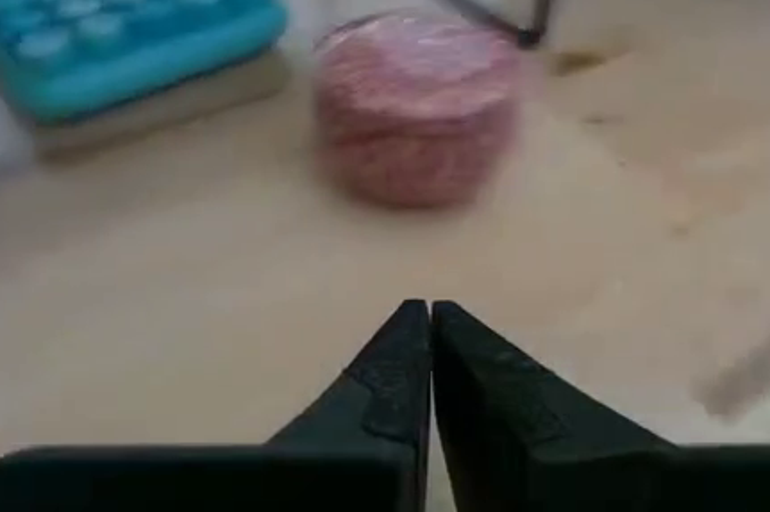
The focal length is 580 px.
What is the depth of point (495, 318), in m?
0.150
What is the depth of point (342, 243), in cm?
16.8
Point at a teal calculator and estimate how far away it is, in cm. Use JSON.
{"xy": [97, 8], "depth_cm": 21.0}
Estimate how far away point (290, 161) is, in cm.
19.3
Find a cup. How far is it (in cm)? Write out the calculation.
Position in the image: (417, 104)
Edge pixels: (313, 104), (516, 119)
Span in the image = sqrt((516 - 313)^2 + (119 - 104)^2) = 204 px
True span: about 6.2 cm
Depth = focal length * true span / span in the image = 580 * 6.2 / 204 = 17.6 cm
